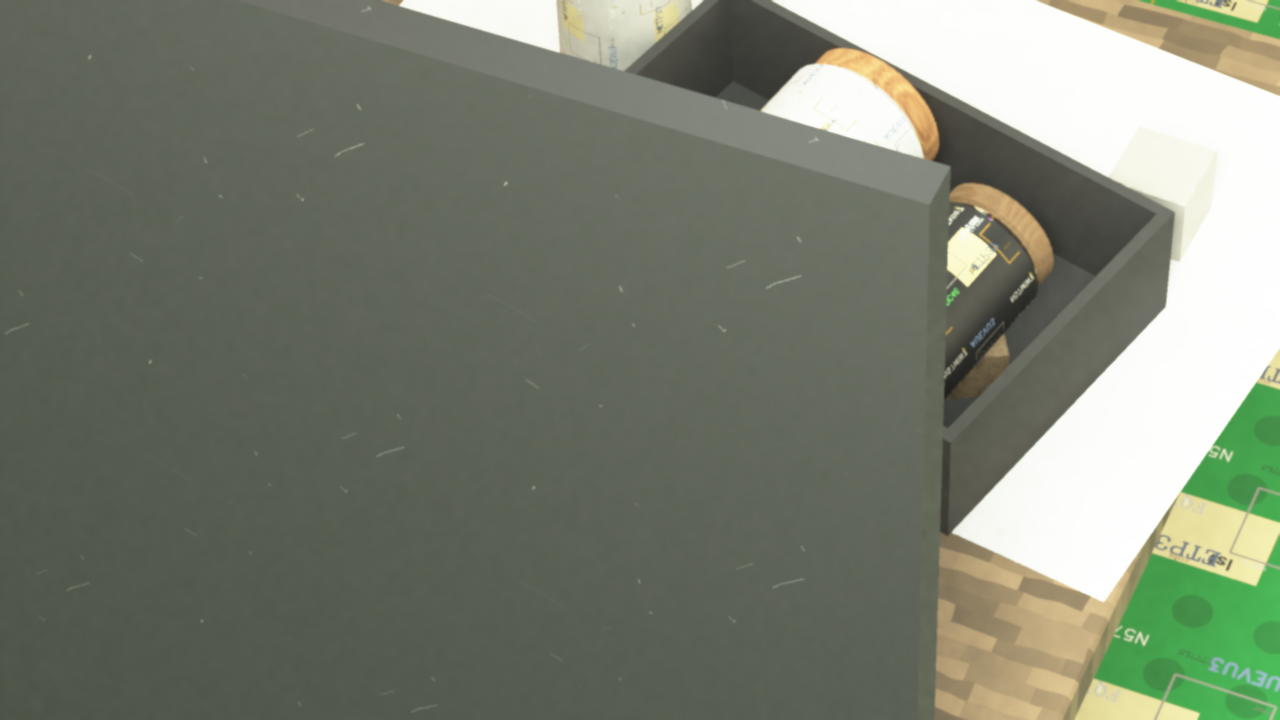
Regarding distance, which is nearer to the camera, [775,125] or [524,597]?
[775,125]

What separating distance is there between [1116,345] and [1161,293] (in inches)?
1.66

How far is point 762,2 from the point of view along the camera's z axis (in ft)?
7.254

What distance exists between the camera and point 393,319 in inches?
61.75

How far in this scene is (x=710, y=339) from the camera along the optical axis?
149.1cm

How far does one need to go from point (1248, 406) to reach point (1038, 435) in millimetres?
852

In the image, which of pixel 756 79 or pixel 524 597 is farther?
pixel 756 79

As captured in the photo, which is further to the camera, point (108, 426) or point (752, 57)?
point (752, 57)

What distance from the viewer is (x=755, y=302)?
146.4 cm

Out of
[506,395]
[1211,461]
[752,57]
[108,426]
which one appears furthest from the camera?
[1211,461]

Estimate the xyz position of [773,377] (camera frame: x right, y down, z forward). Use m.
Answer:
(0.050, 0.007, 1.492)

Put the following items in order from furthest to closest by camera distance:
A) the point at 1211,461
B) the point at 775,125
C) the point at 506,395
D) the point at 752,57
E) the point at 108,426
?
1. the point at 1211,461
2. the point at 752,57
3. the point at 108,426
4. the point at 506,395
5. the point at 775,125

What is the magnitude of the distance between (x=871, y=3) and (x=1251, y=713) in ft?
2.204

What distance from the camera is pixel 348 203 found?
1527mm

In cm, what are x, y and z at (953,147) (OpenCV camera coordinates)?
(17.2, -11.6, 217.5)

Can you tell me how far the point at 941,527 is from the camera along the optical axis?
2050 millimetres

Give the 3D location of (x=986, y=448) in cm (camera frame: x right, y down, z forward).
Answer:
(17.8, 4.5, 203.7)

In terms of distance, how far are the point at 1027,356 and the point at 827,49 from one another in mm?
254

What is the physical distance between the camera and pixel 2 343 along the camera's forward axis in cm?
170.2

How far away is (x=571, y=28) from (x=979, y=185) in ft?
0.890

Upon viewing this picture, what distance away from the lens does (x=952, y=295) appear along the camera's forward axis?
203.2cm

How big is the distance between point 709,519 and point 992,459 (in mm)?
501

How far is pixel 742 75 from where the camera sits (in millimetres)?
2264
